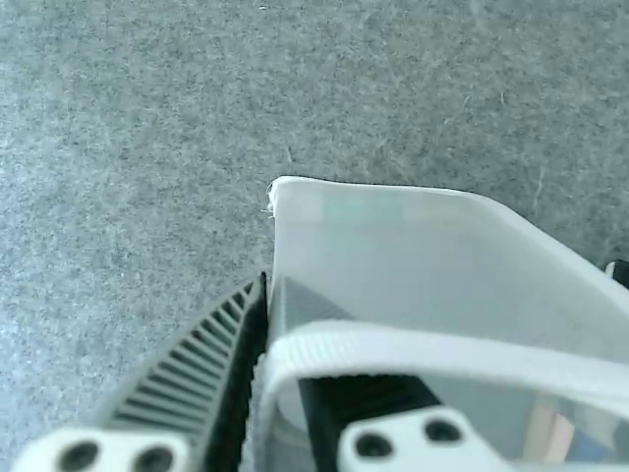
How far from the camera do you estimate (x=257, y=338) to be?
12.2 centimetres

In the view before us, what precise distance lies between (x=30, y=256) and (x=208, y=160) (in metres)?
0.131

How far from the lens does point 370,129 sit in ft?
1.032

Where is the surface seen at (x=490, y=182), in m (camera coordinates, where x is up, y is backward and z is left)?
(0.038, -0.307, -0.122)

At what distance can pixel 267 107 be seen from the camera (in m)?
0.318

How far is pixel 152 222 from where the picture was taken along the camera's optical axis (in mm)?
297

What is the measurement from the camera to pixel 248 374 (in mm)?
108

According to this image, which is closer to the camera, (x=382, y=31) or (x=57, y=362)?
(x=57, y=362)

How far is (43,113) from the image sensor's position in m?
0.315

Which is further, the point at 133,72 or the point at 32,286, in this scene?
the point at 133,72

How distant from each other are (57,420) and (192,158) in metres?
0.184

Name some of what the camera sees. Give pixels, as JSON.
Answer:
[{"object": "translucent white pouch", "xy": [413, 276]}]

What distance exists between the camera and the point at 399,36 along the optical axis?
1.092ft

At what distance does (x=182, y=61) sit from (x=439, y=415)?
31.7cm

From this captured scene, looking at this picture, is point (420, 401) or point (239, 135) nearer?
point (420, 401)

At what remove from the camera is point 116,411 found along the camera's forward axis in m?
0.086

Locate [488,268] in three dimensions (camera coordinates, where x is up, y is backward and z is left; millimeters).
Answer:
(-18, -260, -102)

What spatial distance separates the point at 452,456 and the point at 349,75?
29.7 cm
